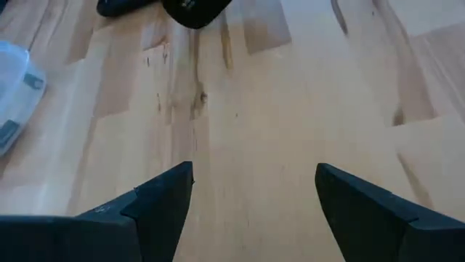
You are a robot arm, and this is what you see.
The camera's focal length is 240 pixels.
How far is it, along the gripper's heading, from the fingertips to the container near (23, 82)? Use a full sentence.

The gripper's remaining advance to be level with the container near (23, 82) is 19.8 cm.

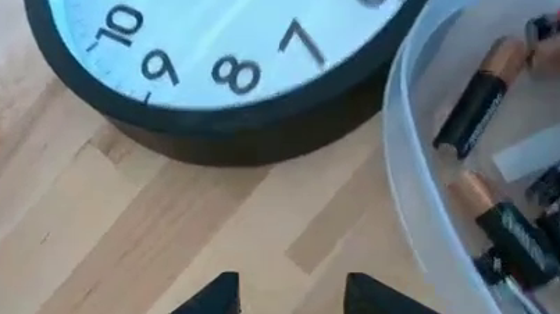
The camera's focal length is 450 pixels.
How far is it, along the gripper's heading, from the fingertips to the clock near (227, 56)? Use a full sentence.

The gripper's remaining advance to be level with the clock near (227, 56) is 11.2 cm.

